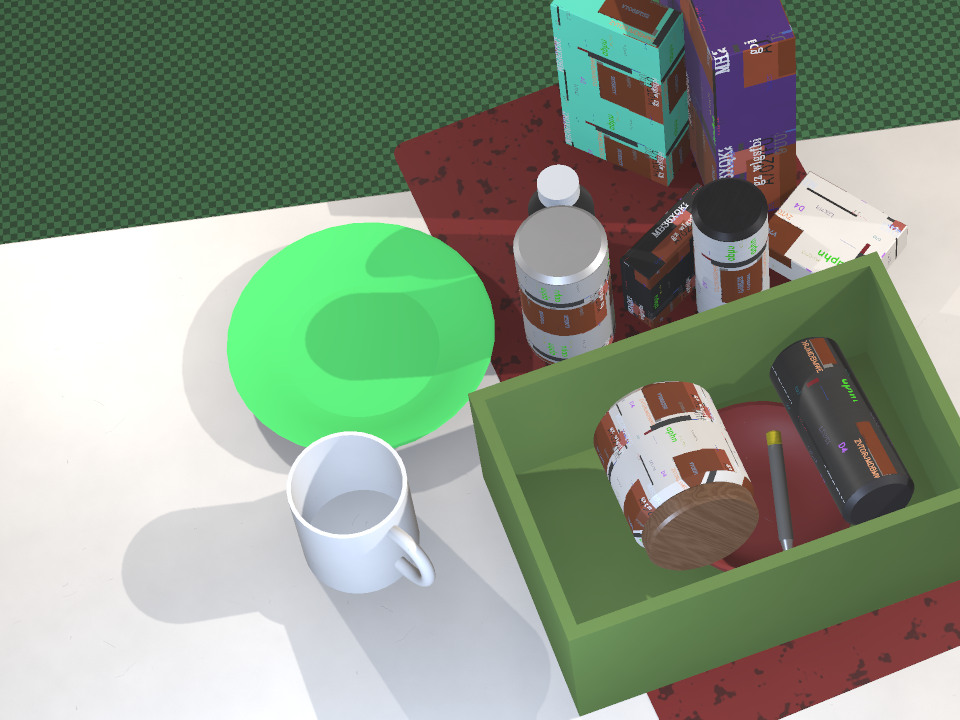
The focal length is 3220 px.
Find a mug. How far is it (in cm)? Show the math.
Position in the image: (356, 514)
Endpoints: (331, 434), (377, 590)
Span in the image = sqrt((377 - 331)**2 + (590 - 434)**2) = 163 px
Actual span ~ 11.6 cm
Distance = focal length * actual span / span in the image = 3220 * 11.6 / 163 = 229.2 cm
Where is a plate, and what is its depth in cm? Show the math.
Position in the image: (361, 335)
Endpoints: (228, 331), (493, 337)
Span in the image = sqrt((493 - 228)**2 + (337 - 331)**2) = 265 px
Actual span ~ 19.4 cm
Distance = focal length * actual span / span in the image = 3220 * 19.4 / 265 = 235.7 cm
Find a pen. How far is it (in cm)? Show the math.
Position in the image: (780, 489)
Endpoints: (773, 431), (787, 549)
Span in the image = sqrt((787 - 773)**2 + (549 - 431)**2) = 119 px
Actual span ~ 8.2 cm
Distance = focal length * actual span / span in the image = 3220 * 8.2 / 119 = 221.9 cm
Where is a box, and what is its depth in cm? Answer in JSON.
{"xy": [741, 92], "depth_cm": 224.9}
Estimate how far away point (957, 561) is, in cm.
219.9
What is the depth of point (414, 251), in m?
2.379
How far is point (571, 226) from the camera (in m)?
2.254
